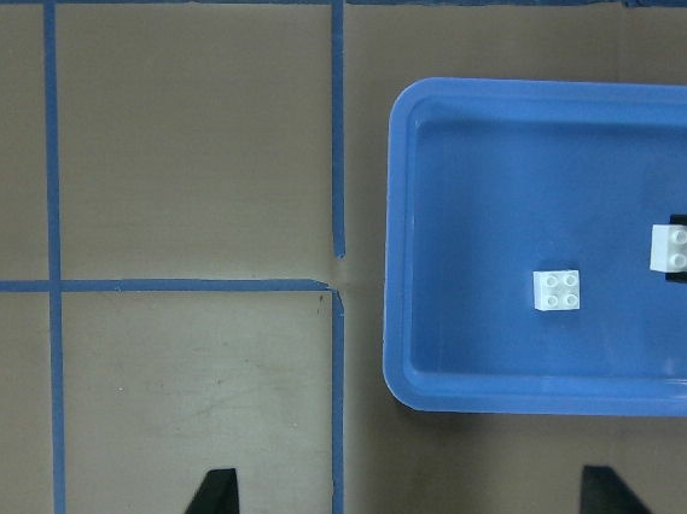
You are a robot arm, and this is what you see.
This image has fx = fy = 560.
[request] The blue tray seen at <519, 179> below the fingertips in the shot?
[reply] No.
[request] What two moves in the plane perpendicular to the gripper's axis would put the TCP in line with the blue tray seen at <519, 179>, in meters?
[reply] The gripper should go 0.114 meters to the right and 0.101 meters up.
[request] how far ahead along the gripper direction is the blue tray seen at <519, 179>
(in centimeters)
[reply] 33.2 centimeters or so.
